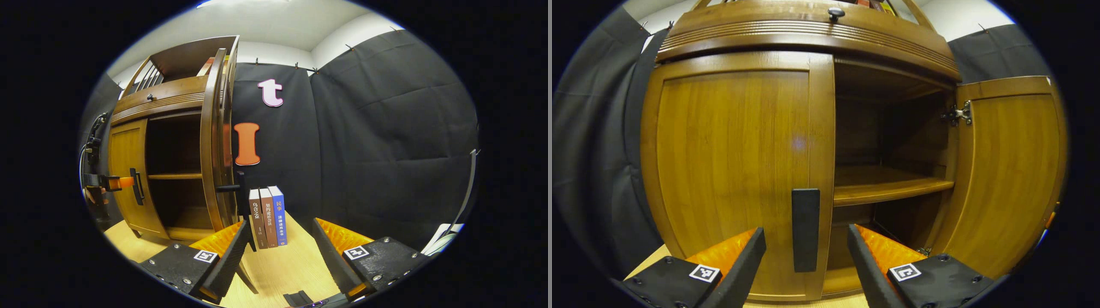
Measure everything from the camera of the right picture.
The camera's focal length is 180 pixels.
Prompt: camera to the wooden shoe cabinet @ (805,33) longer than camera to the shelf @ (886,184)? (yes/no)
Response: No.

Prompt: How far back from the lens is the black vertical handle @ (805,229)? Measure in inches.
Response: It's roughly 7.1 in from the lens.

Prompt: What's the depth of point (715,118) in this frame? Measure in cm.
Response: Around 17.5 cm.

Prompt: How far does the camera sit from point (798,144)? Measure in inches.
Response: The camera is 8.0 in from point (798,144).

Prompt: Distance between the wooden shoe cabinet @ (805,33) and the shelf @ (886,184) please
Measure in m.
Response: They're about 0.313 m apart.

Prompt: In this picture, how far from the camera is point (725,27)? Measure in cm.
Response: About 14.9 cm.

